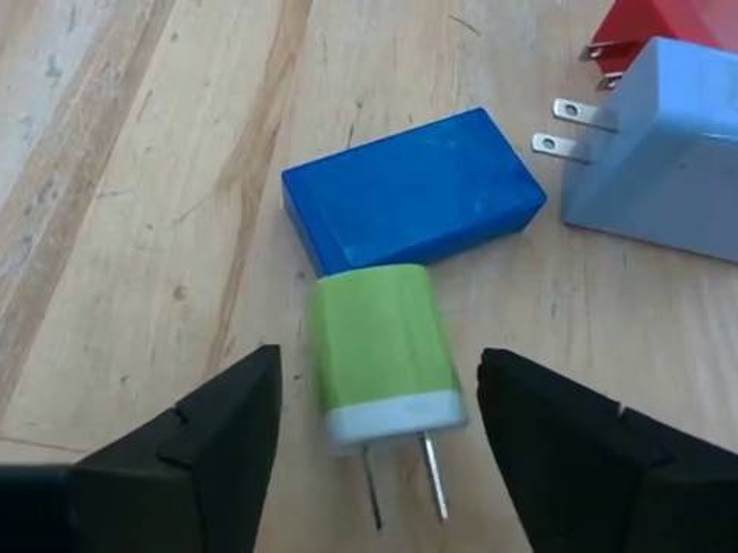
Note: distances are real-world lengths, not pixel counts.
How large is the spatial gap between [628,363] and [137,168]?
144 millimetres

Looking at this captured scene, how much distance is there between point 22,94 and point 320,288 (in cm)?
12.0

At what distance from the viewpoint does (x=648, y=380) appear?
13.1 centimetres

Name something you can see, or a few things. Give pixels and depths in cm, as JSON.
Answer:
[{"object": "green plug", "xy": [383, 352], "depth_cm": 10.0}]

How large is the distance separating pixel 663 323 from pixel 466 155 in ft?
0.225

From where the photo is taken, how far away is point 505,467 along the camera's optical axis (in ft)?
0.309

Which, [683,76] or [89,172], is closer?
[683,76]

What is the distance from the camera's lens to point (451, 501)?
113 millimetres

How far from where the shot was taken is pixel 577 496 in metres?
0.071

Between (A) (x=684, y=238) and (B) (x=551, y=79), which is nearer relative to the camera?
(A) (x=684, y=238)

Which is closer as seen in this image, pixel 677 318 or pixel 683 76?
pixel 683 76

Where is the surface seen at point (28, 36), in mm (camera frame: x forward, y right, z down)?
(157, -114, -81)

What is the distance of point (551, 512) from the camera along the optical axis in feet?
0.257

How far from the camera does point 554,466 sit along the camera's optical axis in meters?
0.077

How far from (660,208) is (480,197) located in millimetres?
47

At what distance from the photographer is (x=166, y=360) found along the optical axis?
11.8 cm

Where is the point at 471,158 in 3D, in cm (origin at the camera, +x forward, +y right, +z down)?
(13.3, 2.6, -3.1)

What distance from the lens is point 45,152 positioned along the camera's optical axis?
0.455 ft
